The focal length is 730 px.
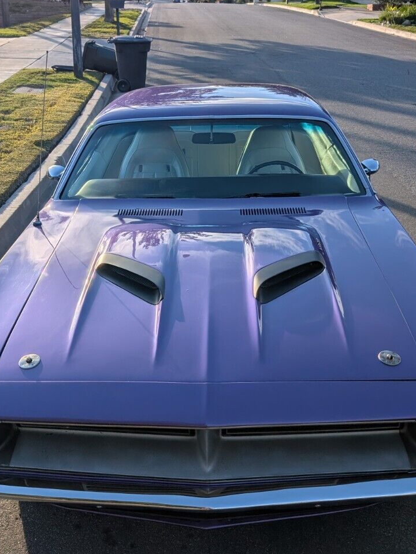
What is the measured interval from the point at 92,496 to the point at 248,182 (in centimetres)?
202

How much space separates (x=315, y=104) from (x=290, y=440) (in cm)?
256

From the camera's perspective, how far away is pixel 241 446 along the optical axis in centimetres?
246

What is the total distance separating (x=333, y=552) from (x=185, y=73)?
43.9ft

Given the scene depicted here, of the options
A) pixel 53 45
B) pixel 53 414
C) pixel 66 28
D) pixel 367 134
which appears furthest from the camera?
pixel 66 28

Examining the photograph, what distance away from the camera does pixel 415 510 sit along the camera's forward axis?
119 inches

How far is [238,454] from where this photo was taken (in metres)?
2.43

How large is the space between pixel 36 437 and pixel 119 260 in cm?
88

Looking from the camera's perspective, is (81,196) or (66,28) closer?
(81,196)

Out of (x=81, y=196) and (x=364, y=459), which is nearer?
(x=364, y=459)

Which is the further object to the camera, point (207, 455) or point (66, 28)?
point (66, 28)

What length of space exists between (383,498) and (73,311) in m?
1.30

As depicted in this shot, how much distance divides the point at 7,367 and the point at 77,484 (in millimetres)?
465

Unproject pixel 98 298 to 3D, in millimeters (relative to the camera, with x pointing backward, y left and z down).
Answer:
(-2896, 434, 83)

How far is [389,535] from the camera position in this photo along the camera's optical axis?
289 cm

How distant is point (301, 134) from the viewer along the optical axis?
421cm

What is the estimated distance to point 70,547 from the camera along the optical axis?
2.83 meters

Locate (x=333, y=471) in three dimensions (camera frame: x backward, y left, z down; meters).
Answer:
(-2.40, -0.40, 0.63)

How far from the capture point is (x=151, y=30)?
2587 centimetres

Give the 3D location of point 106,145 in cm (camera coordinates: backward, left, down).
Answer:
(-413, 58, -75)

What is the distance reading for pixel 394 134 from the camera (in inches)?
383

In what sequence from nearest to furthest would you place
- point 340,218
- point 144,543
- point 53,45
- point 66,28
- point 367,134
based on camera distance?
1. point 144,543
2. point 340,218
3. point 367,134
4. point 53,45
5. point 66,28

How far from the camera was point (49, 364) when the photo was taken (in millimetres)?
2528
